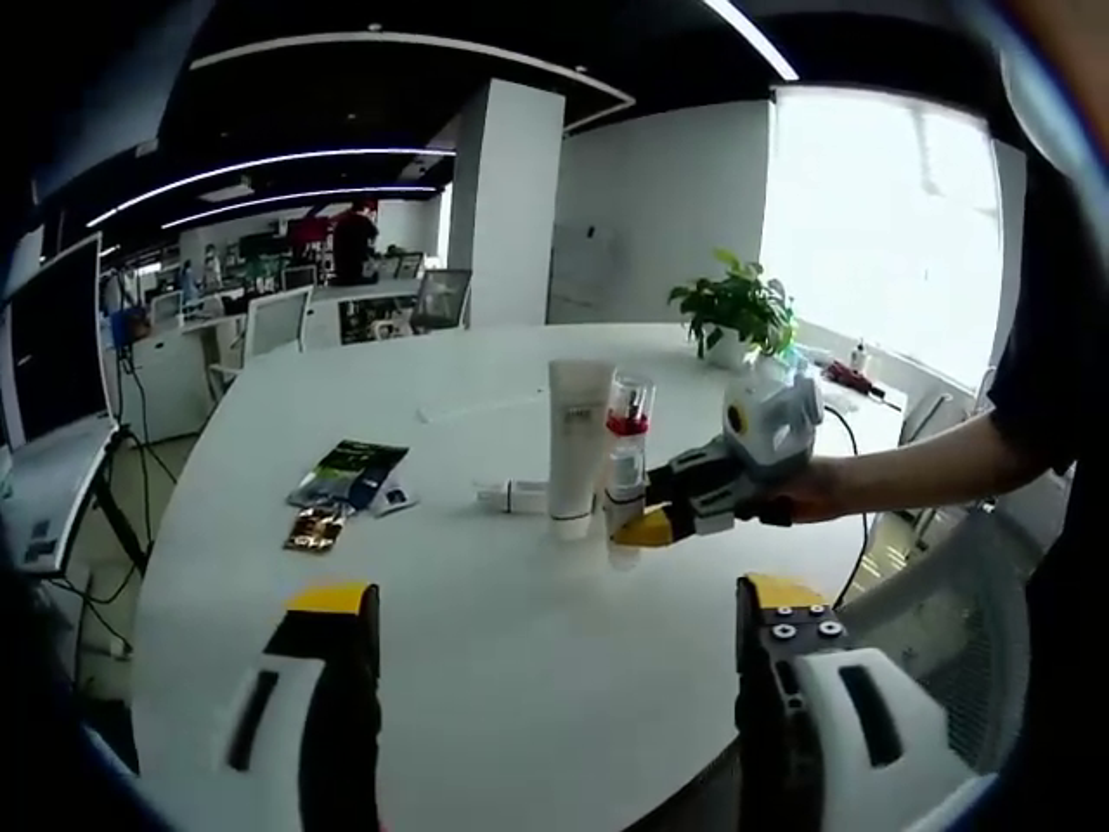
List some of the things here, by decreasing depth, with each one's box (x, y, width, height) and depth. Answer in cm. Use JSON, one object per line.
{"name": "black computer monitor", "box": [282, 265, 35, 26], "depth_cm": 308.1}
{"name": "gray mesh chair", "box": [407, 269, 66, 66], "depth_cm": 212.4}
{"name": "gray mesh chair", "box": [208, 286, 104, 116], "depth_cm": 128.2}
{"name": "green potted plant", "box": [667, 250, 128, 119], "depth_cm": 93.3}
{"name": "clear spray bottle", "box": [603, 374, 52, 163], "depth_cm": 32.6}
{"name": "brown foil packet", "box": [284, 504, 66, 51], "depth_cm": 31.5}
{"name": "white squeeze tube", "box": [548, 361, 67, 180], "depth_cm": 29.4}
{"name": "white small tube", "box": [603, 485, 43, 54], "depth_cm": 27.7}

